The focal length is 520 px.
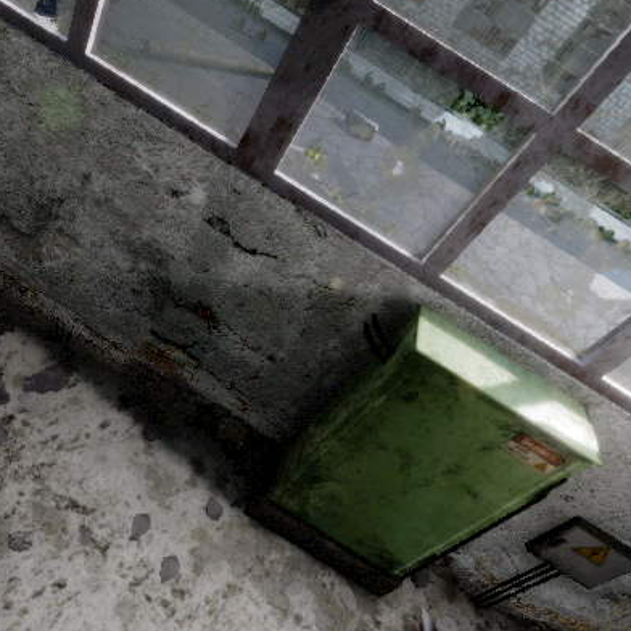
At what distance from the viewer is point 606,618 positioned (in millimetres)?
5184

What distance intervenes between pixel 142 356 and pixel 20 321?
1.26 m

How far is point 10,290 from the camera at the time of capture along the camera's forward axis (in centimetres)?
456

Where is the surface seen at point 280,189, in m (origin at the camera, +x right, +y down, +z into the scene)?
(-0.24, -0.87, 3.38)

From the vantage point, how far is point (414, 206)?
1131 cm

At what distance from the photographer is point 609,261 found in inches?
615

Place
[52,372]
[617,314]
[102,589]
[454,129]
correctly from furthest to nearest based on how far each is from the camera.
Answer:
[454,129]
[617,314]
[52,372]
[102,589]

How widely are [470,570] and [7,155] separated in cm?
543

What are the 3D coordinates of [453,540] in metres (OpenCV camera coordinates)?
(1.02, 1.66, 4.29)

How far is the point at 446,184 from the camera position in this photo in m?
13.3

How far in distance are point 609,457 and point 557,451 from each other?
2.74 feet

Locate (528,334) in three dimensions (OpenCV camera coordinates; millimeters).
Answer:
(1420, 93, 3636)

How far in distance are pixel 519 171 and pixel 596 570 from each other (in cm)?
354

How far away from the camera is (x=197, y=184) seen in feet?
11.3

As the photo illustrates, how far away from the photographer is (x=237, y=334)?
4.21 meters

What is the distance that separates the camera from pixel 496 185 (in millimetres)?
3064

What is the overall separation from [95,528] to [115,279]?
1909mm

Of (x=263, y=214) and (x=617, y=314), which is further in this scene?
(x=617, y=314)

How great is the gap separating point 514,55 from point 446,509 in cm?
2424

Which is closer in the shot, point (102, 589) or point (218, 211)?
point (218, 211)

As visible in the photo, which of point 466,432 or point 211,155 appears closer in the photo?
point 211,155

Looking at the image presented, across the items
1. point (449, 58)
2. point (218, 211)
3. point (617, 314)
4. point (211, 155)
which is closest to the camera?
point (449, 58)

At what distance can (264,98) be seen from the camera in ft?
9.96
